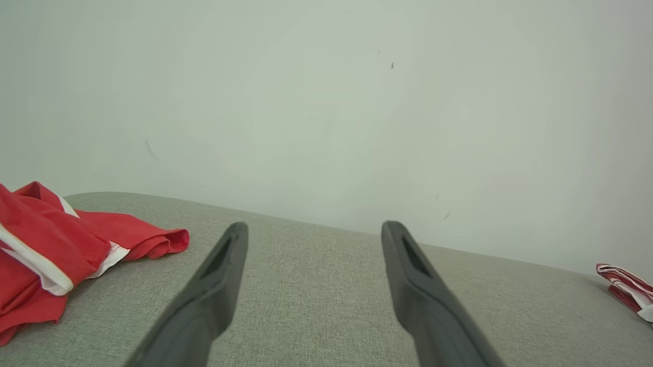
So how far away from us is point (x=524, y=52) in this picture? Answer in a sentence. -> From where the picture was taken, point (x=524, y=52) is about 557 mm away.
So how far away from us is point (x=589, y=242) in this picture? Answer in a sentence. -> From where the picture was taken, point (x=589, y=242) is about 662 mm away.
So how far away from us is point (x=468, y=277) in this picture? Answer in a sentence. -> From where the picture was taken, point (x=468, y=277) is about 400 mm away.
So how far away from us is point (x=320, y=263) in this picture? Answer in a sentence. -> From where the picture was taken, point (x=320, y=263) is about 353 mm away.
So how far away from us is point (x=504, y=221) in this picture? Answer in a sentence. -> From where the picture was taken, point (x=504, y=221) is about 641 mm away.
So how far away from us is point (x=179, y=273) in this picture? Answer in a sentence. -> From where the picture was taken, point (x=179, y=273) is about 290 mm away.
